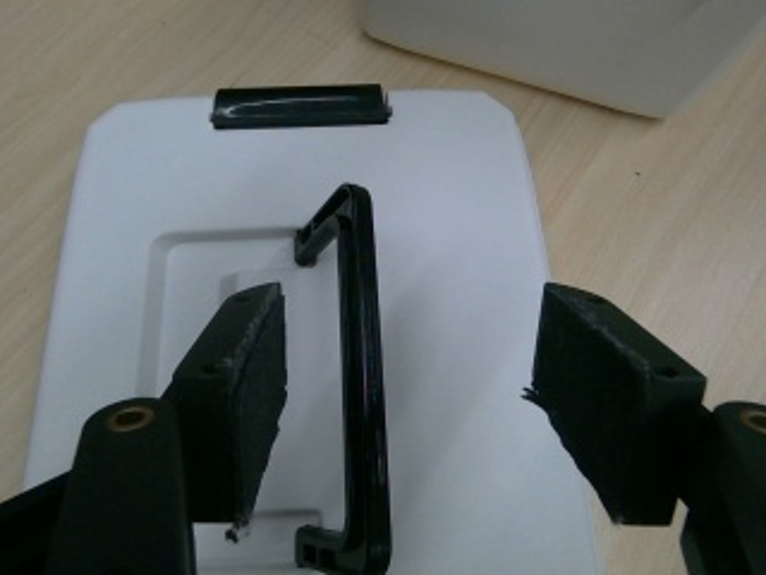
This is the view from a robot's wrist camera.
* **the black clip measured width:** 1.5 centimetres
* **the lid depth value:** 19.6 centimetres
* **the black clip major axis length:** 6.7 centimetres
